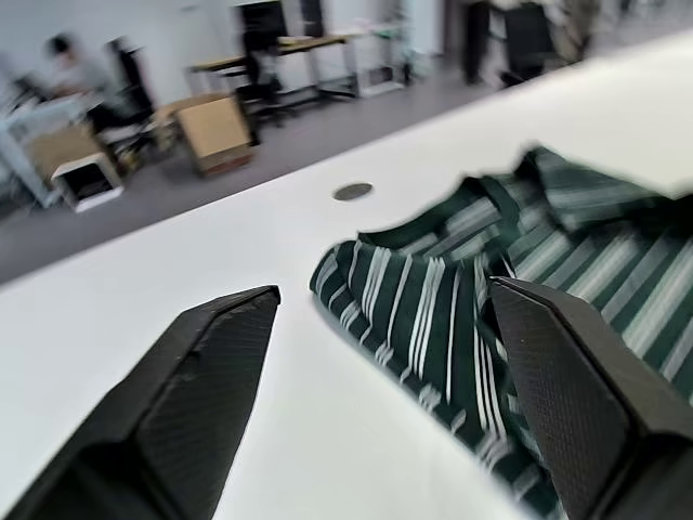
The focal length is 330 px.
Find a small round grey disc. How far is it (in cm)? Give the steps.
Pixel: (352, 192)
Edge pixels: (334, 197), (371, 186)
Size in the image = sqrt((371 - 334)^2 + (197 - 186)^2) = 39 px
True size: about 5.3 cm
Distance from the camera = focal length * true size / size in the image = 330 * 5.3 / 39 = 44.8 cm
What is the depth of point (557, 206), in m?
0.313
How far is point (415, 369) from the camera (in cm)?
20.8
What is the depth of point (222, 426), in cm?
7.0
